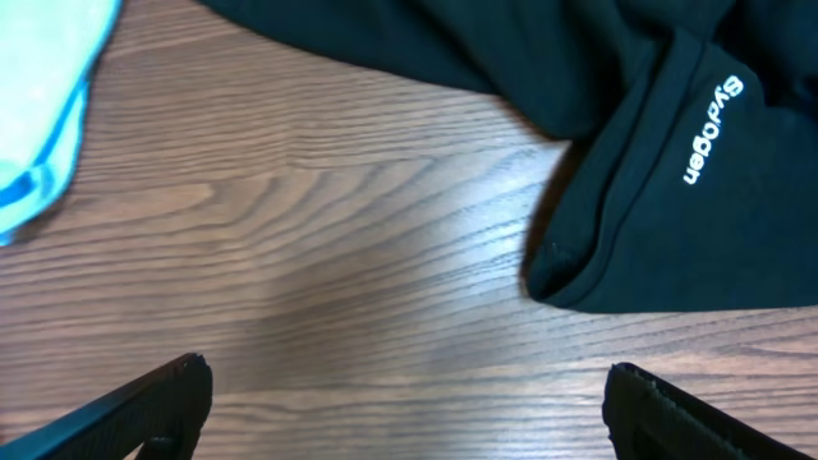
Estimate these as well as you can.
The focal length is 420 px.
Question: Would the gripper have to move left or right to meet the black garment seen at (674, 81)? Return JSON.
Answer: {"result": "right"}

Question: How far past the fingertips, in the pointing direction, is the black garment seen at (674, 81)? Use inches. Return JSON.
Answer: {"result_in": 5.0}

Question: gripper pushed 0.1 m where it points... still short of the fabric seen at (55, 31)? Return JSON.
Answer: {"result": true}

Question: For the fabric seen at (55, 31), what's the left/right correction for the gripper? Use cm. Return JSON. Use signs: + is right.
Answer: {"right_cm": -21.3}

